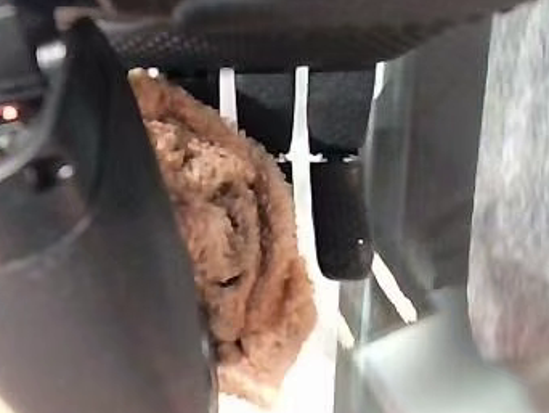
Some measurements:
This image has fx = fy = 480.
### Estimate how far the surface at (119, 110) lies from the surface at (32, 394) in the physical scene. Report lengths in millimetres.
Approximately 48 mm.

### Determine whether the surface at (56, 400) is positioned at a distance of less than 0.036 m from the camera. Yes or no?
No.

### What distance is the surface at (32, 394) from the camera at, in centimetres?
Approximately 7.4 cm.

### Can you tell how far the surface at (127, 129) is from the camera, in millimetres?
Approximately 66 mm.

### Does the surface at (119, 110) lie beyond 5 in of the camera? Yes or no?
No.

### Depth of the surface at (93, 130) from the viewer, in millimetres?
Approximately 56 mm.

